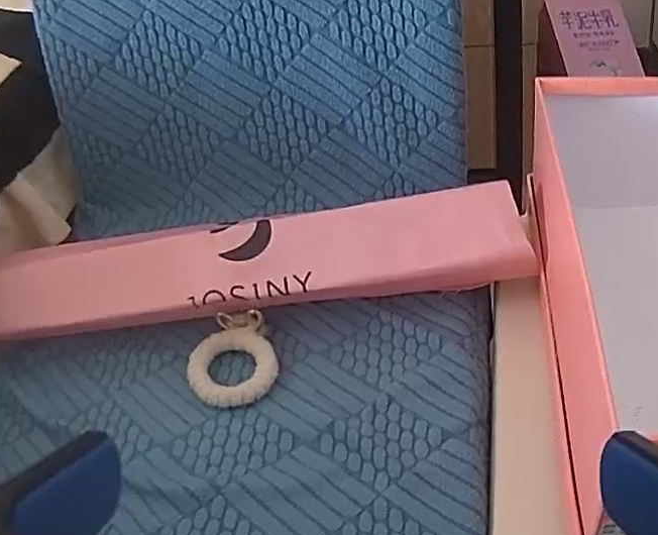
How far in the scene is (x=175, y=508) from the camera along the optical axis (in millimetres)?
444

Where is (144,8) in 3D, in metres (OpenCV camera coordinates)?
(-0.149, -0.208, 0.568)

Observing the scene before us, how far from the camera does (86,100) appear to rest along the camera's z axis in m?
0.613

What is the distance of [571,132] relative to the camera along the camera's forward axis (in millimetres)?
528

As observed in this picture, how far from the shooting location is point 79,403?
0.528 meters

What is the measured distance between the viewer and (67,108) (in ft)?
2.034

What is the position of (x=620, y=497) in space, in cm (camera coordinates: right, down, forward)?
(4.9, 3.9, 11.5)

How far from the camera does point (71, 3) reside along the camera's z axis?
57.1cm

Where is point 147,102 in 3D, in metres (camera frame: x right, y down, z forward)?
(-0.152, -0.138, 0.607)

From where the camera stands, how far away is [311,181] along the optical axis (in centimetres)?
62.0

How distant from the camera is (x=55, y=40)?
58.9 centimetres

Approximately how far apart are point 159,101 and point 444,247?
0.893 feet

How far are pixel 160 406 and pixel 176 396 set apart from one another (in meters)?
0.013

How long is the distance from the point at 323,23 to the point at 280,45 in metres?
0.039

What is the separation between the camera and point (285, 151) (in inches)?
24.04
